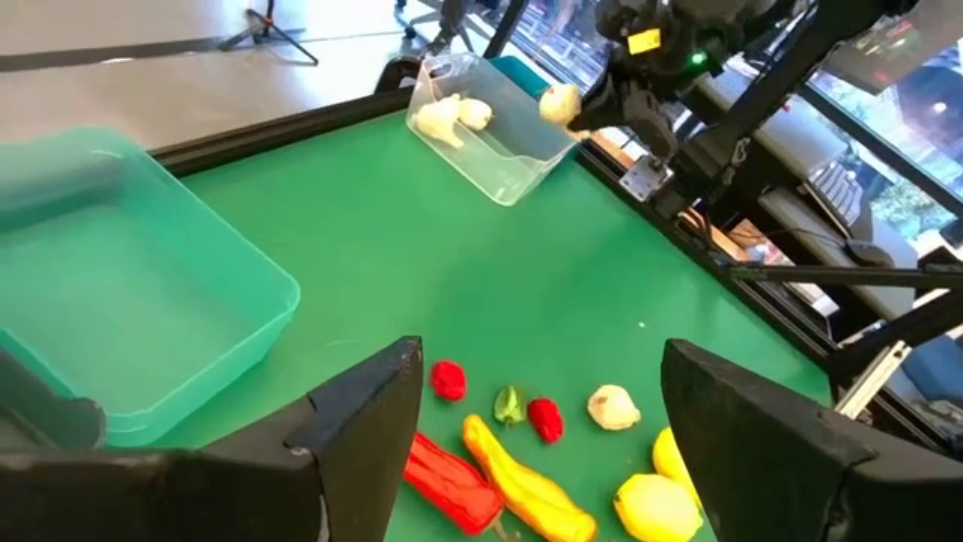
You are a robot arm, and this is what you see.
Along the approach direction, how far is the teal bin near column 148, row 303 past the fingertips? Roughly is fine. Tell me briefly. 204 mm more.
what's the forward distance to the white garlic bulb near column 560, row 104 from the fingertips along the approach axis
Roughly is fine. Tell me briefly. Around 429 mm forward.
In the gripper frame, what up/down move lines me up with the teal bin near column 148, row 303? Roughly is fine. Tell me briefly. Go 74 mm down.
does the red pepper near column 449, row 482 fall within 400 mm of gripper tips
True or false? True.
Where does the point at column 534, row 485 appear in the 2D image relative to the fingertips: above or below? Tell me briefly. The point at column 534, row 485 appears below the fingertips in the 2D image.
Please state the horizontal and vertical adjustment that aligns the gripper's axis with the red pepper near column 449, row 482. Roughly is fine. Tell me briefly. Move the gripper 35 mm left and 184 mm down.
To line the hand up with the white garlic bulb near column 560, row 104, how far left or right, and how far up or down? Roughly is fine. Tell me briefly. Just 64 mm right and 51 mm up.
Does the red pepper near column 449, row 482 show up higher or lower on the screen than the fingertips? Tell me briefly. In the image, the red pepper near column 449, row 482 appears lower than the fingertips.
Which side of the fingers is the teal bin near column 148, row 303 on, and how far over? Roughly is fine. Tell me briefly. 240 mm left, roughly.
